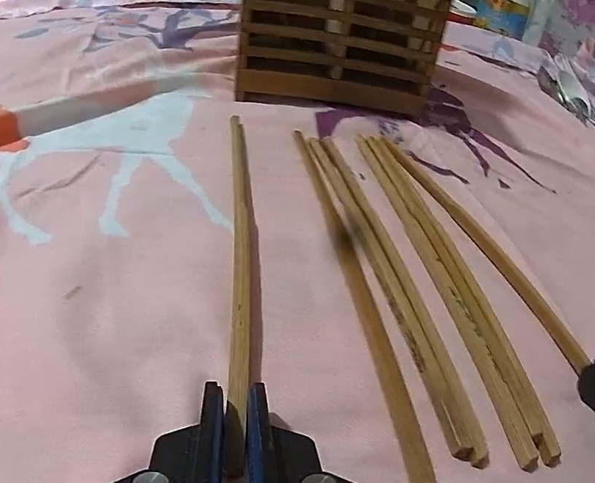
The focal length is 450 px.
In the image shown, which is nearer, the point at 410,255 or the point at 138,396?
the point at 138,396

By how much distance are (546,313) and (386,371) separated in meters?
0.095

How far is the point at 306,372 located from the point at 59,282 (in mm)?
95

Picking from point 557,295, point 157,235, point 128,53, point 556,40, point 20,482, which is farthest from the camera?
point 556,40

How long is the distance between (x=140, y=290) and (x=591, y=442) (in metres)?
0.184

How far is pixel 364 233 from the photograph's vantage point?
204 mm

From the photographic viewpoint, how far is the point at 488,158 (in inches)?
11.89

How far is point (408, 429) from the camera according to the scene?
0.430 ft

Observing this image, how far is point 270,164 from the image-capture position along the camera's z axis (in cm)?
23.8

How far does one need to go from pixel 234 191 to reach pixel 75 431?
0.439ft

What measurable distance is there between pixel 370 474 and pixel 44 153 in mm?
217

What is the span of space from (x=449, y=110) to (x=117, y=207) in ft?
0.949

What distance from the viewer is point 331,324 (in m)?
0.161

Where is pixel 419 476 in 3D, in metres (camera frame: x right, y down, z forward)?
(0.038, 0.067, 0.117)

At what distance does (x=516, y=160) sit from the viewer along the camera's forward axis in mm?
316

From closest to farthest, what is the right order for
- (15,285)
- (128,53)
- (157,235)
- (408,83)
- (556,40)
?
(15,285), (157,235), (408,83), (128,53), (556,40)

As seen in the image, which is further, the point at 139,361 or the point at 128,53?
the point at 128,53

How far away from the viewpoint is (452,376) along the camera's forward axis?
15.0 cm

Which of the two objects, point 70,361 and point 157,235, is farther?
point 157,235

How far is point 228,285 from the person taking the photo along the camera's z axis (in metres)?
0.165

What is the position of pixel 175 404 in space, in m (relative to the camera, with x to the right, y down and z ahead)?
(-0.035, 0.048, 0.123)

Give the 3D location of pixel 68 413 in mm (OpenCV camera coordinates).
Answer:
(-65, 49, 111)

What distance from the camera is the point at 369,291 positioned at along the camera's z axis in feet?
0.583
